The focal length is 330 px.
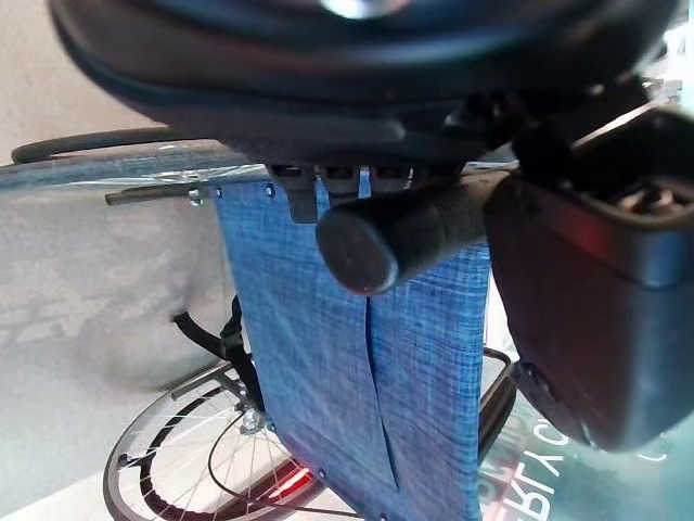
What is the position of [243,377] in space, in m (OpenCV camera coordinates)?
(-0.239, 0.209, 0.647)

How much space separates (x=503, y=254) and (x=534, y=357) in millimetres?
26

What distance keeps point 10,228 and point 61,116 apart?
0.211 metres

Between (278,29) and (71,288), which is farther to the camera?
(71,288)

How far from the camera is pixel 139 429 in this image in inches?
27.25

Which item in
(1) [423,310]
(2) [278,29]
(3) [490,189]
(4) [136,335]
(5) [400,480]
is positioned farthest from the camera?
(4) [136,335]

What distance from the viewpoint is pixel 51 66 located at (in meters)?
0.548

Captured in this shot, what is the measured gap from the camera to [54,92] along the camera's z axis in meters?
0.559

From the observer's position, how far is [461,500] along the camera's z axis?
28.0 cm

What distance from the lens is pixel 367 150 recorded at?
73mm

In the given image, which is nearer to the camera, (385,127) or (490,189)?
(385,127)

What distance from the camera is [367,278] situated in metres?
0.099

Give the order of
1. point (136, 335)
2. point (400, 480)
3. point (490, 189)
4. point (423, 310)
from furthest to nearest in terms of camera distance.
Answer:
point (136, 335), point (400, 480), point (423, 310), point (490, 189)

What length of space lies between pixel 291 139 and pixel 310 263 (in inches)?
11.20

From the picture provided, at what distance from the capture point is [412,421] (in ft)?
0.963

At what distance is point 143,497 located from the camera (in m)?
0.542

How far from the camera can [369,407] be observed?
336 millimetres

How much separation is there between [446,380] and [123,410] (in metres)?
0.797

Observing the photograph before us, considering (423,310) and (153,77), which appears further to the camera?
(423,310)

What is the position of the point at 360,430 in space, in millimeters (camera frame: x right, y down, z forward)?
(-5, 175, 362)

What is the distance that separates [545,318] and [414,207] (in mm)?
49

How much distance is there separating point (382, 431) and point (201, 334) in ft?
2.083

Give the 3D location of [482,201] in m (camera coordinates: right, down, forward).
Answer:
(0.039, -0.023, 0.110)
